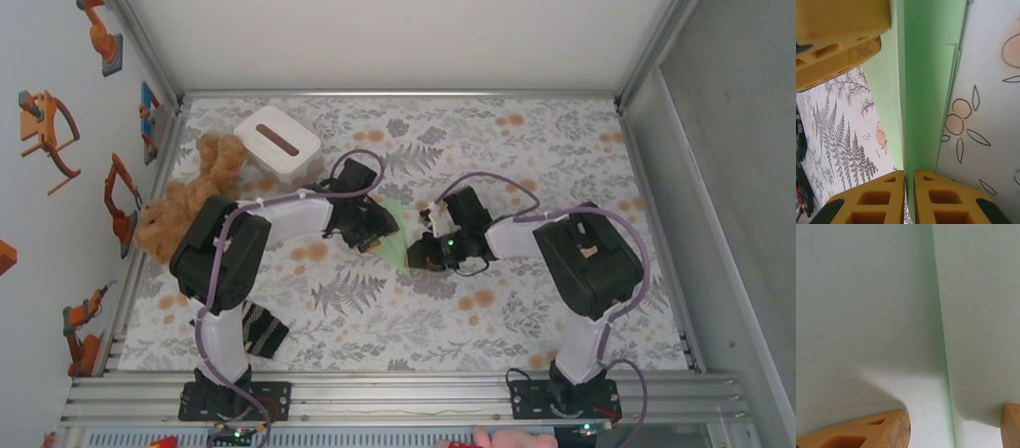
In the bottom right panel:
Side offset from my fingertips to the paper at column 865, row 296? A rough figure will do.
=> Left by 2 centimetres.
